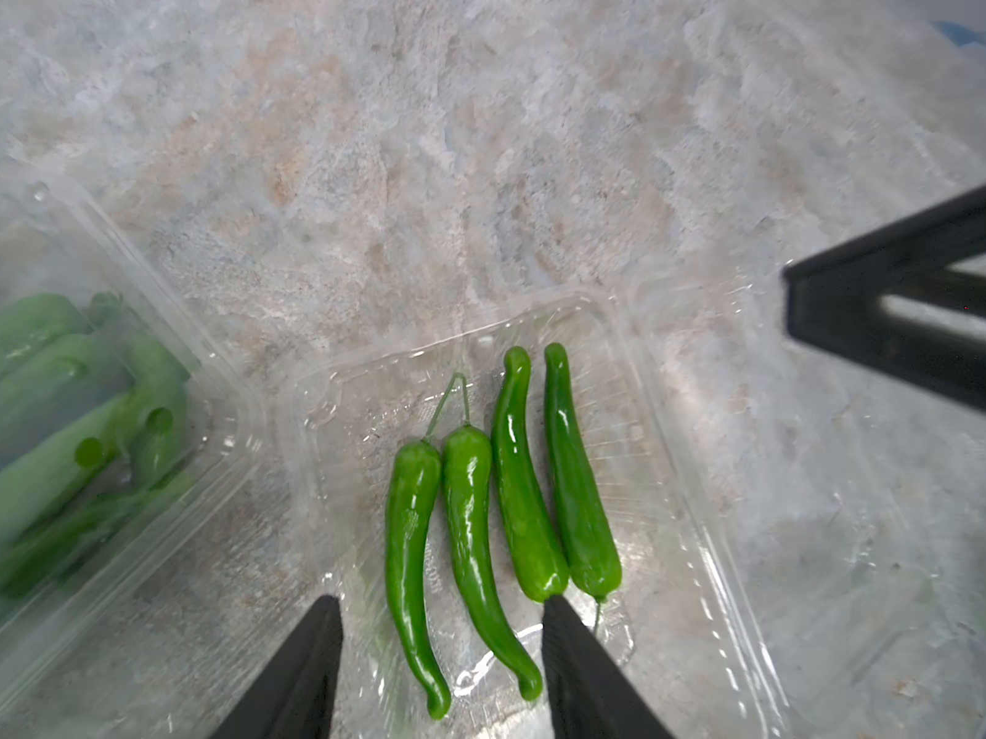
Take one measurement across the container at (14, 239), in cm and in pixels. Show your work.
Physical size ~ 20.1 cm
Opposite edges: (62, 178), (62, 651)
Size in pixels = 651 - 178 = 473 px
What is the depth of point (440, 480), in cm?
17.9
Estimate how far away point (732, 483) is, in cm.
19.8
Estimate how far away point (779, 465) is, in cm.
20.1
